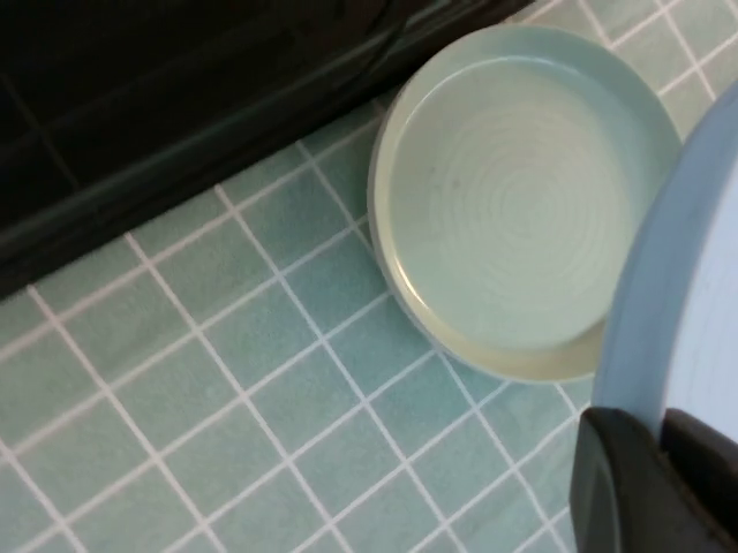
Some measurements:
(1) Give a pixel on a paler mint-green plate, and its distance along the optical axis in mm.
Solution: x=519, y=196, 371 millimeters
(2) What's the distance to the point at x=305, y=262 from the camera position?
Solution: From the viewpoint of this photo, the point at x=305, y=262 is 333 millimeters away.
